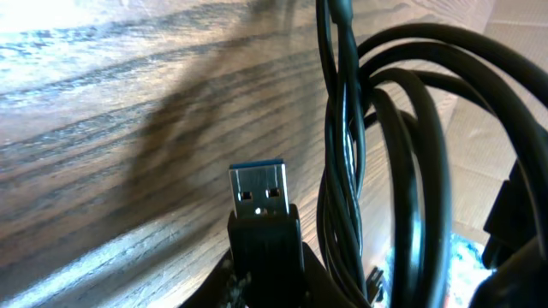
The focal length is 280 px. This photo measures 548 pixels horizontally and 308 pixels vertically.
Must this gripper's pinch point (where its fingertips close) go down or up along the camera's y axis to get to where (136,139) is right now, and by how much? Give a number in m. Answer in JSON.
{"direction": "up", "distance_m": 0.038}

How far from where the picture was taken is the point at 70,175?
6.6 centimetres

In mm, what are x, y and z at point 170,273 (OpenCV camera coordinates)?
(-39, 45, 104)

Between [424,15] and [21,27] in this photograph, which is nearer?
[21,27]

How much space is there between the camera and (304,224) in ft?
0.630

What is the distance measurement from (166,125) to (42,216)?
3.6 centimetres

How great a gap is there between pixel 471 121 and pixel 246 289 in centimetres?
90.5

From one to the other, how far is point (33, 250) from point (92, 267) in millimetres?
17

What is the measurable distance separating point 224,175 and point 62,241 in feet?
0.178

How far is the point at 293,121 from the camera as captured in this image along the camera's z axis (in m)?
0.135

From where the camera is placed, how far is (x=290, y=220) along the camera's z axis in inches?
2.98

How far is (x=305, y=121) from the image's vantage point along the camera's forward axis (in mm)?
145

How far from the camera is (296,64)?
121 millimetres

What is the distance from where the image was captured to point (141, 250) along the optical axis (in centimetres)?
9.0

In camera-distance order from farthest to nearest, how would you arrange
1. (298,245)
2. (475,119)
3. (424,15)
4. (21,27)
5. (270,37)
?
(475,119), (424,15), (270,37), (298,245), (21,27)

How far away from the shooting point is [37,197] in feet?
0.202

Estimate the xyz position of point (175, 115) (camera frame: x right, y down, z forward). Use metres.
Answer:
(-0.029, -0.012, 0.083)

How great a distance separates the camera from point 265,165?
7.8 centimetres

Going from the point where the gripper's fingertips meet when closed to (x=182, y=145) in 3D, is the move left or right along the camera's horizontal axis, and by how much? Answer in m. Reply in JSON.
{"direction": "left", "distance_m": 0.028}

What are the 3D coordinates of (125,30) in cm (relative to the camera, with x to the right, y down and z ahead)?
(-3.5, -2.9, 6.4)

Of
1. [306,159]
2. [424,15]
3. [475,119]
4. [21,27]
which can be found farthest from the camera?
[475,119]

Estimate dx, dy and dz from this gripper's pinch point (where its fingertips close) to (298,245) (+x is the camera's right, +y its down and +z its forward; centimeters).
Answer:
(0.7, -0.9, -1.9)

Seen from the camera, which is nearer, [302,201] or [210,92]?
[210,92]

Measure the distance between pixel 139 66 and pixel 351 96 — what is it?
70mm

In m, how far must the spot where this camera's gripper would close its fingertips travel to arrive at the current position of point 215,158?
0.039

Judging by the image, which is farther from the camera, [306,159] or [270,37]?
[306,159]

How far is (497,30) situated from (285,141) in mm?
792
